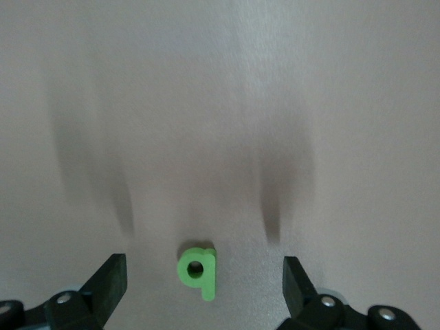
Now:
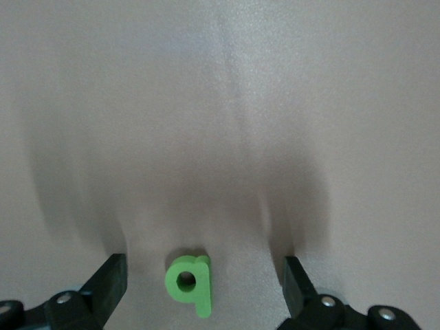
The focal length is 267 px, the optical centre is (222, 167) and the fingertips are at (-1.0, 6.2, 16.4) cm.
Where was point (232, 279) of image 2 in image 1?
[234, 269]
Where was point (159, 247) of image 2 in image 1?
[172, 238]
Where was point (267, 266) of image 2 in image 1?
[264, 260]
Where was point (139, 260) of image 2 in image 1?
[155, 248]
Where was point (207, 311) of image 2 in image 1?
[211, 296]
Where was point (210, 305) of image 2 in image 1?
[214, 291]
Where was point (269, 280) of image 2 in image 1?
[265, 272]
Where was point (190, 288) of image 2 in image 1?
[198, 275]
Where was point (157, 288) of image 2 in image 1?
[169, 273]
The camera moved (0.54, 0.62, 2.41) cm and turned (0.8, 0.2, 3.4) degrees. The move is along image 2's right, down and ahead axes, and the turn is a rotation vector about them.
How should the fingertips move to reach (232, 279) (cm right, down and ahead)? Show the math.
Same point in image 1: (234, 269)
Lens distortion: small
Corrected for the turn = (234, 269) rotated by (-0.8, -0.2, -3.4) degrees = (239, 272)
Disparity in x = 239 - 232 = 7 px, too small to triangulate
Depth by eye: about 14.9 cm
Right of the camera = (x - centre x) * depth / focal length = (232 - 222) * 14.9 / 267 = 0.6 cm
Down from the camera = (y - centre y) * depth / focal length = (279 - 167) * 14.9 / 267 = 6.3 cm
From the fingertips = (right, down, depth) - fingertips = (0.6, 6.3, 14.9) - (-1.0, 6.2, 16.4) = (1.6, 0.1, -1.5) cm
Would the fingertips close on that exact spot? yes
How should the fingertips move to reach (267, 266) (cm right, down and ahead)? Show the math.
Same point in image 1: (264, 260)
Lens distortion: small
Corrected for the turn = (264, 260) rotated by (-0.8, -0.2, -3.4) degrees = (269, 261)
Disparity in y = 261 - 266 = -5 px, too small to triangulate
Depth by eye: about 14.7 cm
Right of the camera = (x - centre x) * depth / focal length = (267 - 222) * 14.7 / 267 = 2.5 cm
Down from the camera = (y - centre y) * depth / focal length = (266 - 167) * 14.7 / 267 = 5.5 cm
From the fingertips = (right, down, depth) - fingertips = (2.5, 5.5, 14.7) - (-1.0, 6.2, 16.4) = (3.5, -0.7, -1.7) cm
Would the fingertips close on that exact spot? maybe
